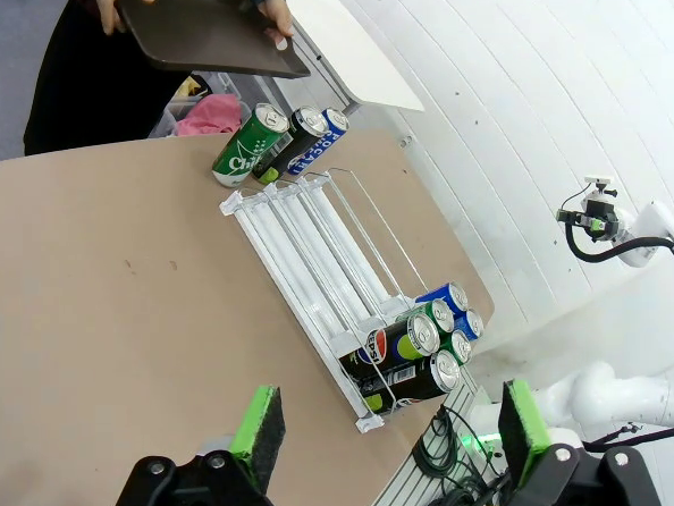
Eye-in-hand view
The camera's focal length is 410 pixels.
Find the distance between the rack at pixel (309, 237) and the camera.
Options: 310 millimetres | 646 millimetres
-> 646 millimetres
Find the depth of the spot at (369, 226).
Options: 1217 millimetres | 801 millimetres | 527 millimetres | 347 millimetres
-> 801 millimetres
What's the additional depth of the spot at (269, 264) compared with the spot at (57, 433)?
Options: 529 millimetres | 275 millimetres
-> 275 millimetres
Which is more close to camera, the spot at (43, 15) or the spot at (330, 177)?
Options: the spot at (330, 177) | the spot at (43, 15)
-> the spot at (330, 177)
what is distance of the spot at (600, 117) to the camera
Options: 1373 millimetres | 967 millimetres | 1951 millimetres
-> 1373 millimetres
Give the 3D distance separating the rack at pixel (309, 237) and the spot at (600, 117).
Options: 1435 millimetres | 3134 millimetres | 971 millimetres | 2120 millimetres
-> 1435 millimetres
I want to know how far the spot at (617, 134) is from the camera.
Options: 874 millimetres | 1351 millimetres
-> 1351 millimetres
